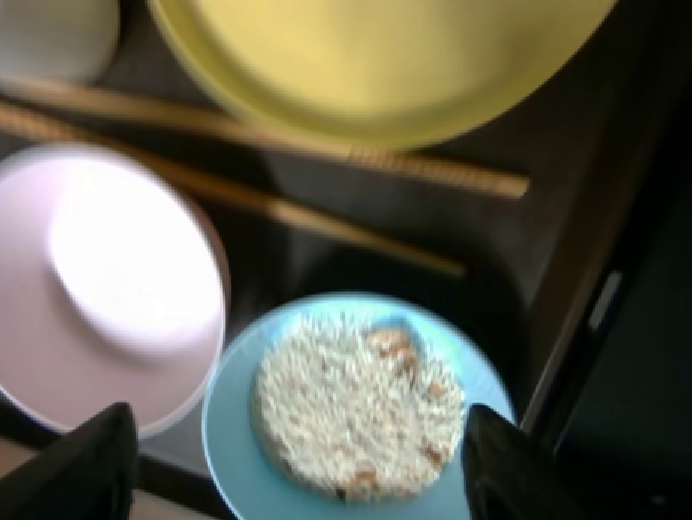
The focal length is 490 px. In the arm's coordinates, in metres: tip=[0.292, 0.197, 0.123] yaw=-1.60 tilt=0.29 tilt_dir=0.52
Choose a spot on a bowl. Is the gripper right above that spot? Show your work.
Bowl: pixel (283, 511)
Going straight down, the gripper lands at: (339, 297)
Offset right in the image ≈ -0.021 m
Offset up in the image ≈ -0.097 m
Image right, in the arm's axes = (cos(yaw), sin(yaw)) = (cos(-1.60), sin(-1.60)) = (-0.029, -1.000)
Image up, in the arm's axes = (-sin(yaw), cos(yaw)) = (1.000, -0.029)
Move = offset right * image right + offset up * image up = -0.021 * (-0.029, -1.000) + (-0.097) * (1.000, -0.029) = (-0.096, 0.024) m
Target = tip + move = (0.292, 0.197) + (-0.096, 0.024) = (0.196, 0.221) m
Distance to move = sqrt((-0.096)^2 + 0.024^2) = 0.099 m
Lined up (within 0.02 m)? 0.099 >= 0.02, so no
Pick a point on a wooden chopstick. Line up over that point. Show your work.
Wooden chopstick: pixel (96, 102)
Going straight down, the gripper lands at: (339, 297)
Offset right in the image ≈ -0.115 m
Offset up in the image ≈ 0.086 m
Image right, in the arm's axes = (cos(yaw), sin(yaw)) = (cos(-1.60), sin(-1.60)) = (-0.029, -1.000)
Image up, in the arm's axes = (-sin(yaw), cos(yaw)) = (1.000, -0.029)
Move = offset right * image right + offset up * image up = -0.115 * (-0.029, -1.000) + 0.086 * (1.000, -0.029) = (0.089, 0.113) m
Target = tip + move = (0.292, 0.197) + (0.089, 0.113) = (0.381, 0.310) m
Distance to move = sqrt(0.089^2 + 0.113^2) = 0.144 m
Lined up already (within 0.02 m)? 0.144 >= 0.02, so no
